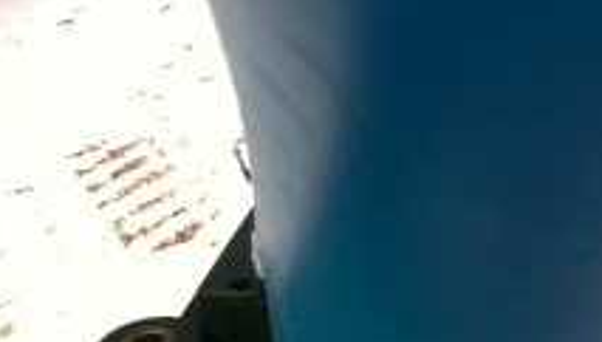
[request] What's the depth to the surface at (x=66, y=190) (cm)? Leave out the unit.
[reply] 23.3
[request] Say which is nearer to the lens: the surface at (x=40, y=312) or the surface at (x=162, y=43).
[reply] surface at (x=40, y=312)
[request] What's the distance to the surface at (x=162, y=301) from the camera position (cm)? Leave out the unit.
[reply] 18.7
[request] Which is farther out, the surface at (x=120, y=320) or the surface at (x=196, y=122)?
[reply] surface at (x=196, y=122)
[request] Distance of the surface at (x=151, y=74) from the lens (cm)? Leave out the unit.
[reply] 28.8
